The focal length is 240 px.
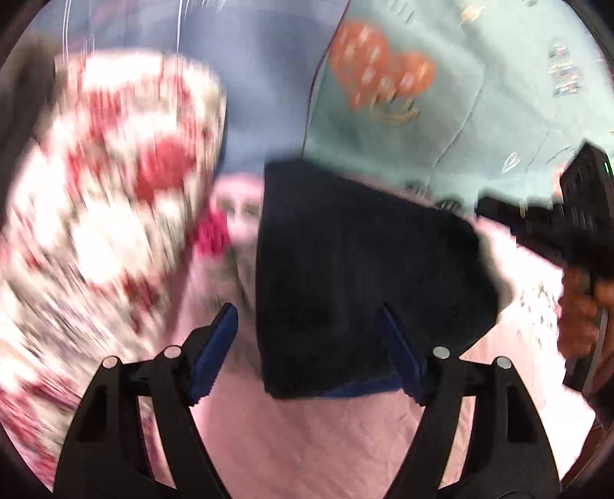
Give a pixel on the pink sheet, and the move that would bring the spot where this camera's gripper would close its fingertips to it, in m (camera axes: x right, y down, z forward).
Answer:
(307, 441), offset (0.001, 0.162, 0.044)

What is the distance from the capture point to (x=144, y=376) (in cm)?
5.9

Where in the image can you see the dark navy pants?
(357, 269)

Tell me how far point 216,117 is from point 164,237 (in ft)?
0.476

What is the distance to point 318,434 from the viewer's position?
0.181 metres

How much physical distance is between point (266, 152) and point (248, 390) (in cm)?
29.5

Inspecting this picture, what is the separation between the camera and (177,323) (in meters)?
0.209

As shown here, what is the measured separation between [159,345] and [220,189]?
0.722 ft

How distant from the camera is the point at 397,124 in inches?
13.01

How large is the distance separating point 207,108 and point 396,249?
0.780 ft

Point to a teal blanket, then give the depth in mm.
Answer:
(441, 96), 268 mm

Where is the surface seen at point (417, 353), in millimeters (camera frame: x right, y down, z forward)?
(40, 40, 73)

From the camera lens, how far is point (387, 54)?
0.232 m

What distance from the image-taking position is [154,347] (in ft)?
0.447

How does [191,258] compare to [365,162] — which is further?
[365,162]

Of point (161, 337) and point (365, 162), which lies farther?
point (365, 162)

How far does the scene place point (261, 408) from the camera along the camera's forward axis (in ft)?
0.611

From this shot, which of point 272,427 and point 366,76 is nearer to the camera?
point 272,427

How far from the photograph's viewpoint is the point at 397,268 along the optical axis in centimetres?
19.9

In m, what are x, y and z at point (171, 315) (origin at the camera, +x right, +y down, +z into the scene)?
(-0.142, 0.074, 0.211)

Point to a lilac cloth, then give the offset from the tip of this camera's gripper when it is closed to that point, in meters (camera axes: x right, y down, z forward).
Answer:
(250, 96), offset (-0.075, -0.228, 0.130)
